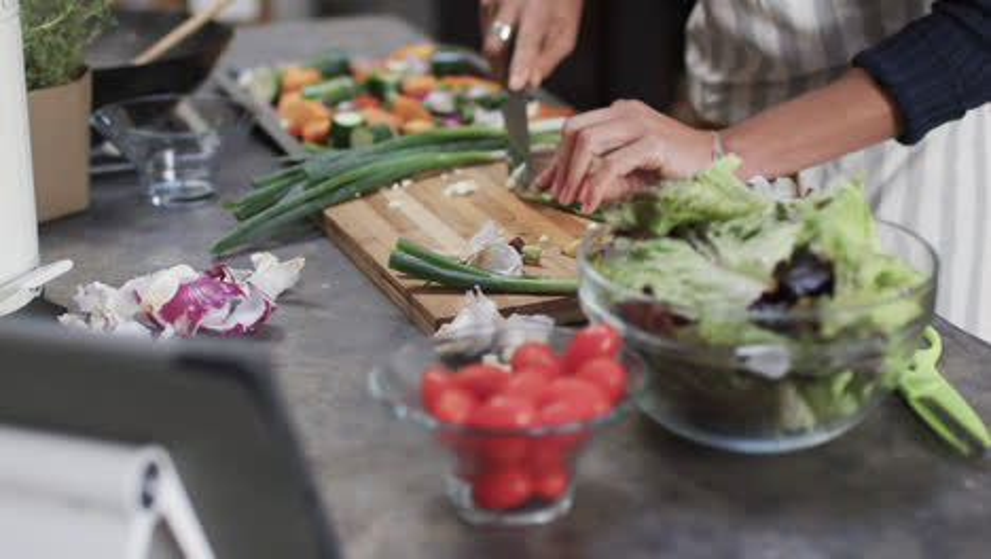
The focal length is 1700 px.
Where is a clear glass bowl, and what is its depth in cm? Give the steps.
Pixel: (765, 371)
Edges: (596, 320), (917, 346)
Span in the image = sqrt((917 - 596)^2 + (346 - 320)^2) = 322 px
Actual span: about 19.6 cm
Depth = focal length * actual span / span in the image = 1700 * 19.6 / 322 = 103.5 cm
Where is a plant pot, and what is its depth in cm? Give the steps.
Pixel: (60, 147)
Edges: (58, 217), (62, 85)
Span in the image = sqrt((62 - 58)^2 + (217 - 85)^2) = 132 px
Actual span: about 11.2 cm
Depth = focal length * actual span / span in the image = 1700 * 11.2 / 132 = 144.2 cm
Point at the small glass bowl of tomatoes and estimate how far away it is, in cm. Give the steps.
Pixel: (511, 411)
Edges: (394, 416), (642, 392)
Span in the image = sqrt((642 - 394)^2 + (416 - 392)^2) = 249 px
Actual span: about 14.4 cm
Depth = focal length * actual span / span in the image = 1700 * 14.4 / 249 = 98.3 cm
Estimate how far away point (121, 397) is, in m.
0.87
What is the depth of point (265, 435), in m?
0.86
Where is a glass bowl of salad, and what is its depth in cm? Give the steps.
Pixel: (761, 305)
Edges: (583, 276), (917, 335)
Span in the image = sqrt((917 - 583)^2 + (335 - 276)^2) = 339 px
Actual span: about 20.6 cm
Depth = focal length * actual span / span in the image = 1700 * 20.6 / 339 = 103.3 cm
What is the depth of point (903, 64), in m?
1.35
